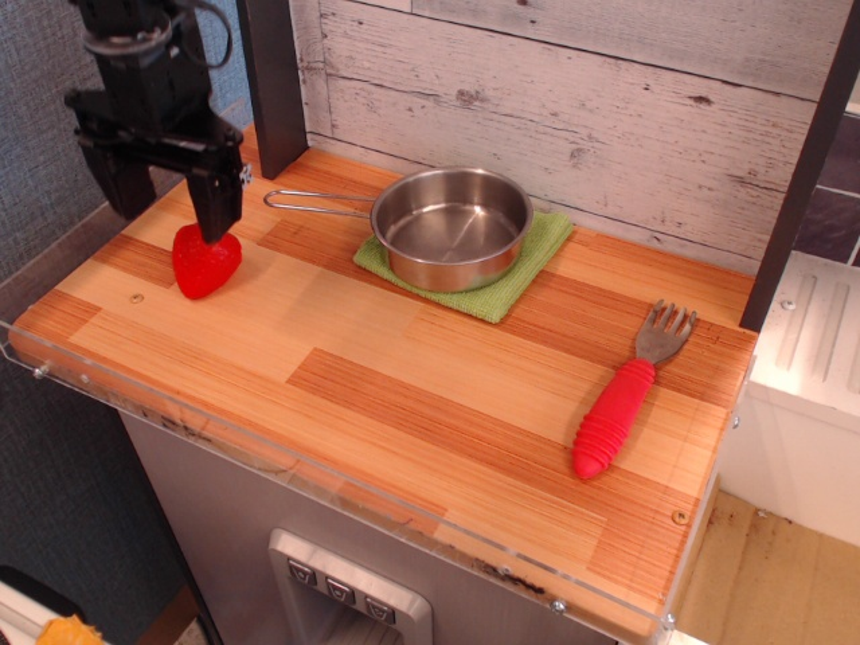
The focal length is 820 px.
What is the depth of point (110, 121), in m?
0.404
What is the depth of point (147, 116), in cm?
39.0
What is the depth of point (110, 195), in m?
0.440
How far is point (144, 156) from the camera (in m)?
0.420
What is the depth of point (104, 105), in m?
0.412
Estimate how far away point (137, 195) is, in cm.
45.4
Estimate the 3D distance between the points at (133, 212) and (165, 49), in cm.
10.8
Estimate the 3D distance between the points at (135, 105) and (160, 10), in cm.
4.5
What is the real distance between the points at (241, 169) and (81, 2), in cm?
9.9
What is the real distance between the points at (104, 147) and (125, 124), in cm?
2.7
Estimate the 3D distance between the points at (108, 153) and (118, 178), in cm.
1.8
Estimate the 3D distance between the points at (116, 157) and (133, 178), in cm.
1.9
